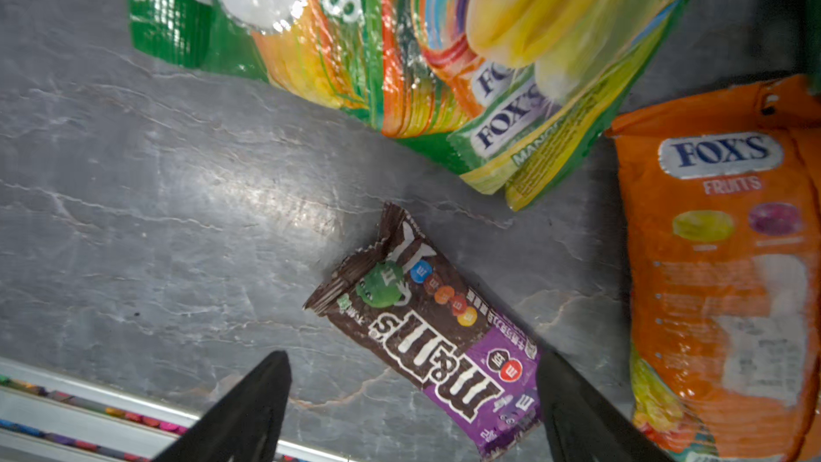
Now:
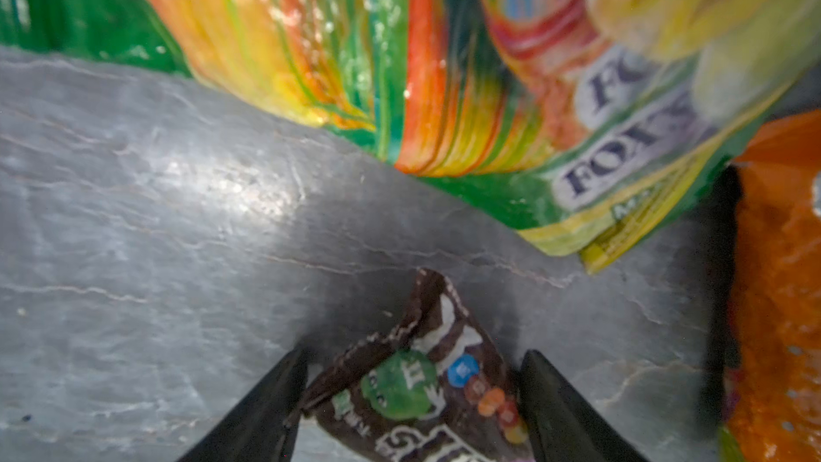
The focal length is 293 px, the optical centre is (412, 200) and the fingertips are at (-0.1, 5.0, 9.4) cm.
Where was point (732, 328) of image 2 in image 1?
[628, 260]
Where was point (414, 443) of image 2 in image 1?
[394, 326]
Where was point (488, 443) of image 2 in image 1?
[446, 326]
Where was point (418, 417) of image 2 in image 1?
[394, 304]
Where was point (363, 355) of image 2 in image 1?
[354, 263]
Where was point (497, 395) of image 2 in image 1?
[448, 290]
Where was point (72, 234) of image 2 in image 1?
[182, 182]
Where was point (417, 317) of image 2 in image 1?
[387, 235]
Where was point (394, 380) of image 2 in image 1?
[376, 281]
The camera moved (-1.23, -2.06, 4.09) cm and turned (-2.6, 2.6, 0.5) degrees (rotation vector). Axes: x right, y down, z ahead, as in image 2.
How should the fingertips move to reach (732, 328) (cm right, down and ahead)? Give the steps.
In image 1: (628, 260)
Lens distortion: small
Corrected for the turn = (628, 260) rotated by (2.6, -2.6, -0.5) degrees = (607, 243)
Parallax in x = 607 - 732 = -125 px
Pixels from centre = 607 - 412 = 195 px
Depth = (focal length * move right - pixels from centre * move ahead) / parallax = (293 * (-1.23) - 195 * 4.09) / (-125) = (-360.39 - 797.55) / (-125) = -1157.94 / (-125) = 9.3 cm
Right of the camera ≈ 10.2 cm
Down from the camera ≈ 3.9 cm
From the fingertips = (right, down, depth) - fingertips = (10.2, 3.9, 9.3) - (-0.1, 5.0, 9.4) = (10.3, -1.1, -0.1) cm
Between the fingers? no
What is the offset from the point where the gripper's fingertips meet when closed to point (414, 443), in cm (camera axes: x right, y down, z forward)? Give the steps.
In image 1: (394, 326)
Lens distortion: small
Corrected for the turn = (394, 326) rotated by (2.6, -2.6, -0.5) degrees = (382, 311)
Parallax in y = 311 - 443 = -132 px
Pixels from centre = 311 - 200 = 111 px
Depth = (focal length * move down - pixels from centre * move ahead) / parallax = (293 * (-2.06) - 111 * 4.09) / (-132) = (-603.58 - 453.99) / (-132) = -1057.57 / (-132) = 8.0 cm
Right of the camera ≈ 0.1 cm
Down from the camera ≈ 6.3 cm
From the fingertips = (right, down, depth) - fingertips = (0.1, 6.3, 8.0) - (-0.1, 5.0, 9.4) = (0.2, 1.3, -1.4) cm
Between the fingers? yes
